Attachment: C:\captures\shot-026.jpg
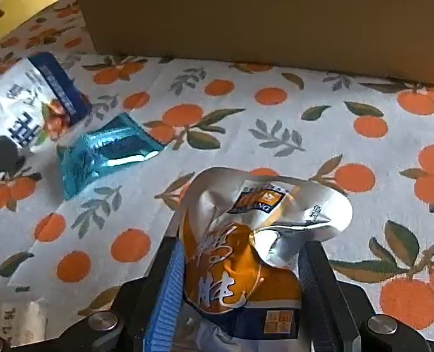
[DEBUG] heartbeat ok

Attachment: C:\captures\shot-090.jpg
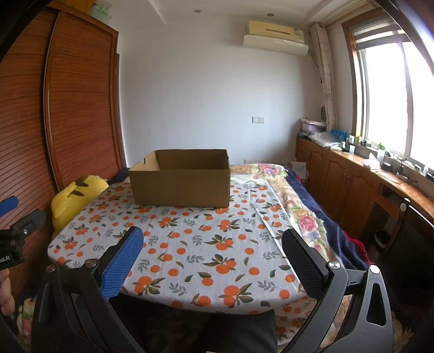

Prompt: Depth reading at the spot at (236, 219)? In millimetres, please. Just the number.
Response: 443

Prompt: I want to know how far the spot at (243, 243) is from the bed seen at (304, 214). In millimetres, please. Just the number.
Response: 649

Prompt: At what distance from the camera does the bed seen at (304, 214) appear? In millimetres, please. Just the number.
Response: 827

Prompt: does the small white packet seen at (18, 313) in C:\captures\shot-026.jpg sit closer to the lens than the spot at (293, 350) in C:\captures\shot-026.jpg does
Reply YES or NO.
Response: NO.

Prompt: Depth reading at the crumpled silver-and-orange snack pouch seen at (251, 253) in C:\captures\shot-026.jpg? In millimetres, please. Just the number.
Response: 112

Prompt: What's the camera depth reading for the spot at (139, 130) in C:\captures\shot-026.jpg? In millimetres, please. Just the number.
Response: 231

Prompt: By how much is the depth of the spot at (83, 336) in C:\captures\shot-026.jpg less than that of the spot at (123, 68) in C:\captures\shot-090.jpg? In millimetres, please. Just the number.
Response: 1708

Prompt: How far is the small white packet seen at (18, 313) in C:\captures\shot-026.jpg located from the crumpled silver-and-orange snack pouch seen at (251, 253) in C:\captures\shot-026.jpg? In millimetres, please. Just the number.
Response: 114

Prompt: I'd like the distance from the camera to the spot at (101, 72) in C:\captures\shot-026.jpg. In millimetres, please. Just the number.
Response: 312

